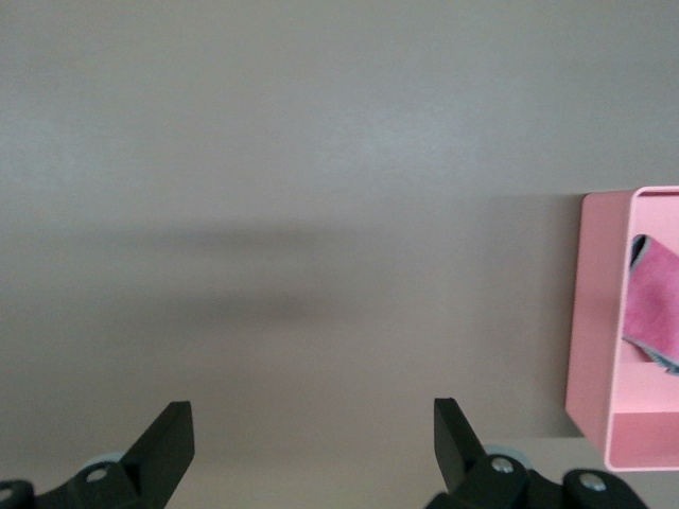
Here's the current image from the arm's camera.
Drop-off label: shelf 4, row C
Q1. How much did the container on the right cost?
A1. The photo can't tell me that.

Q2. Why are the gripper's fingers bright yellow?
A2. They aren't yellow; the gripper's fingers are black.

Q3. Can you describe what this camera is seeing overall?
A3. The view shows a mostly bare, grayish surface with soft shadows and a slight sheen. A pink container holding a piece of fabric sits at the right edge, partly cut off. Two dark gripper fingers reach in from the bottom.

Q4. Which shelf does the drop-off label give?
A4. The label gives shelf 4.

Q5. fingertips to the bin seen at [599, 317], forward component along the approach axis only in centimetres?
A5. 30.2 centimetres.

